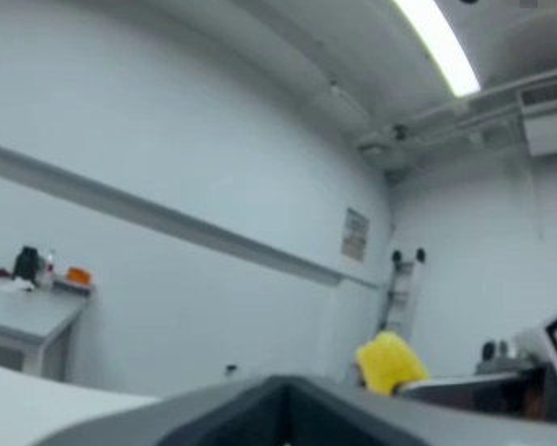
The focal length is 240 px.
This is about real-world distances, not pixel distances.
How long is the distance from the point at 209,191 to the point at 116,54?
128.4 cm

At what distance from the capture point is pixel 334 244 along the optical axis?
8.460 feet

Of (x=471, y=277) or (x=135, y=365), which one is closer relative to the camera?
(x=135, y=365)

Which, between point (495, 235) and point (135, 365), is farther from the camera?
point (495, 235)

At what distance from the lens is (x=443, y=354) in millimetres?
2004

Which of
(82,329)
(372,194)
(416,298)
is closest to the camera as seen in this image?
(82,329)

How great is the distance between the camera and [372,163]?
10.602ft

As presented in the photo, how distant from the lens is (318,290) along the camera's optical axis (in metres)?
2.499

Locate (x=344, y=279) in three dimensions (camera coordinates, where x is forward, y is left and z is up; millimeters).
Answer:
(2672, -750, -632)

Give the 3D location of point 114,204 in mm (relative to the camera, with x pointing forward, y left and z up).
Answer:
(1545, 1130, 151)

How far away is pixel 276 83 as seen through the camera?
7.706 ft

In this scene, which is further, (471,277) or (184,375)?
(471,277)

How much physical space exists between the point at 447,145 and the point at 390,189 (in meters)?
1.001

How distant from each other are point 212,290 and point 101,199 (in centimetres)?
105.3

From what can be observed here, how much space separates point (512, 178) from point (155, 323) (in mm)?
3763

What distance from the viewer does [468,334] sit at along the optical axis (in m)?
1.908

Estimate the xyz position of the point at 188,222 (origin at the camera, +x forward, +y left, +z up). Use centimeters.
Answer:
(179.2, 67.5, 1.4)

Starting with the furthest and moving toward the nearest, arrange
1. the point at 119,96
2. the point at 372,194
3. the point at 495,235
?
the point at 372,194 > the point at 495,235 > the point at 119,96

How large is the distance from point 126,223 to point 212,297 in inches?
33.35

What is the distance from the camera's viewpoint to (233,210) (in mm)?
1922

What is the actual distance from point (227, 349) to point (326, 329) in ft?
3.761

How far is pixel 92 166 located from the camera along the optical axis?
137.6 centimetres

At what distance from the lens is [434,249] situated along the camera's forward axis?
8.582 feet
